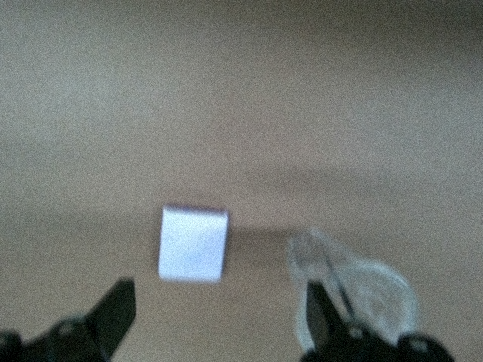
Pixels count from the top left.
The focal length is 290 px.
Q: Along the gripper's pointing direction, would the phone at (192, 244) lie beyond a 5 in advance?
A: Yep.
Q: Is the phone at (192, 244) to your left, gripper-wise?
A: Yep.
